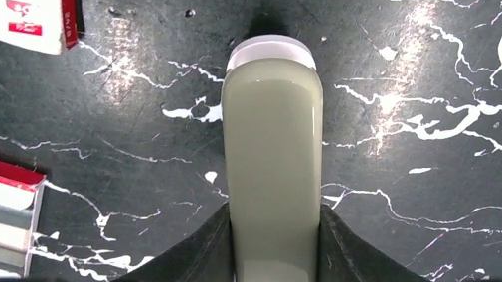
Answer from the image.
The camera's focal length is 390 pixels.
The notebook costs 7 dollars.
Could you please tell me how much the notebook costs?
7 dollars

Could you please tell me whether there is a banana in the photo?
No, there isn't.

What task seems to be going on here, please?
The gripper seems to be reaching for or holding a long, rounded greyish-green object on a dark marbled surface.

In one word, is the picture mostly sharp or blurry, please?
Sharp

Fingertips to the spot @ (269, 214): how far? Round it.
0.03 m.

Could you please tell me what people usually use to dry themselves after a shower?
A towel

